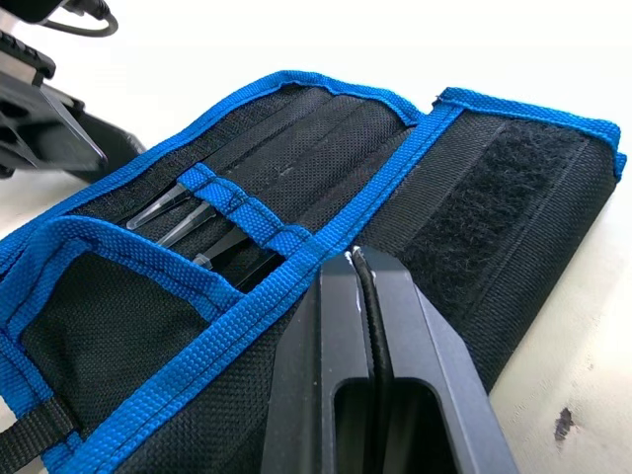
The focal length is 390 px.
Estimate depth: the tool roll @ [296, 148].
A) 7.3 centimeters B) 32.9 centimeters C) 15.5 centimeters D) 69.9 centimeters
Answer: C
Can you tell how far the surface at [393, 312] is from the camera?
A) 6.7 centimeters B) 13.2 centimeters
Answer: A
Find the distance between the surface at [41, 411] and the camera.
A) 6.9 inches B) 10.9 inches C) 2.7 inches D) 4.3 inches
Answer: D
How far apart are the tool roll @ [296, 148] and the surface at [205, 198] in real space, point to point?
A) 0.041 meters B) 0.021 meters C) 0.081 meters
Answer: A
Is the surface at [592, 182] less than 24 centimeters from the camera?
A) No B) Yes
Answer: B
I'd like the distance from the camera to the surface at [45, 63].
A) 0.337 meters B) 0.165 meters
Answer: B
